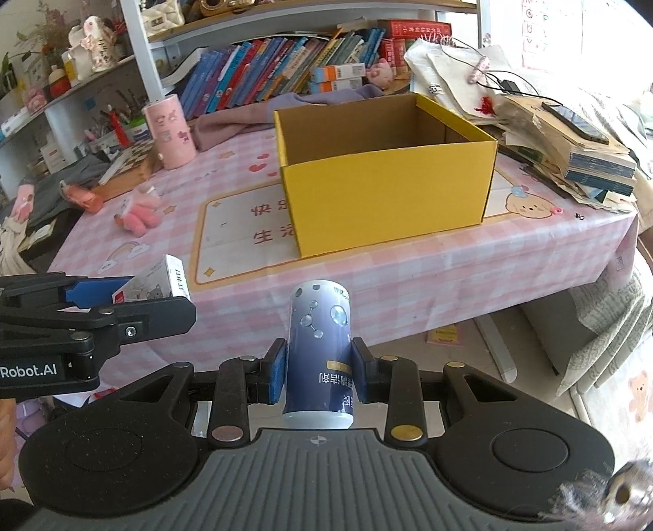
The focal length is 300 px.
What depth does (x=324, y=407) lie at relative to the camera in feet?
0.348

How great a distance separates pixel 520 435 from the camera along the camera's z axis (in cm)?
4.7

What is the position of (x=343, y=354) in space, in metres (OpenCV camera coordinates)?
(0.011, 0.033, 0.122)

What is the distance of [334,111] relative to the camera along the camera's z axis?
42.0cm

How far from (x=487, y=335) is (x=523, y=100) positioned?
837 mm

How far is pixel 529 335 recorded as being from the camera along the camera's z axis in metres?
0.943

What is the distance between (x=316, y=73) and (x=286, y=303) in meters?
0.647

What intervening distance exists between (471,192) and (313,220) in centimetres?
18.6

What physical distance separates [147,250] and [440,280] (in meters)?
0.408

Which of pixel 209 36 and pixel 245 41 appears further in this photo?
pixel 209 36

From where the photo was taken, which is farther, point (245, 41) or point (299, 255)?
point (245, 41)

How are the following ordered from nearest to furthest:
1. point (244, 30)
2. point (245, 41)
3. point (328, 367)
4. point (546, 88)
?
1. point (328, 367)
2. point (245, 41)
3. point (244, 30)
4. point (546, 88)

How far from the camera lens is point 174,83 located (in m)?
0.637

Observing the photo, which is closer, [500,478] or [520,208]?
[500,478]

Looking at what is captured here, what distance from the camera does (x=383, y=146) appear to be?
0.470m

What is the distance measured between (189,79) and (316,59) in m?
0.356

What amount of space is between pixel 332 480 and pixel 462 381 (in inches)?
1.96

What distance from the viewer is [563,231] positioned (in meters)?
0.331

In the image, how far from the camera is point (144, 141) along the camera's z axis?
0.704 metres

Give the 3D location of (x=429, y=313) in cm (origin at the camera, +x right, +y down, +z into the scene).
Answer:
(15.9, 5.7, 40.3)

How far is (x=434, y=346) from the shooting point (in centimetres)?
102.8

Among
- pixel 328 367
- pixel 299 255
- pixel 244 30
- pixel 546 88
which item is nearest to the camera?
pixel 328 367

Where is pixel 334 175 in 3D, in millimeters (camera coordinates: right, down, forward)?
(18, -90, 274)
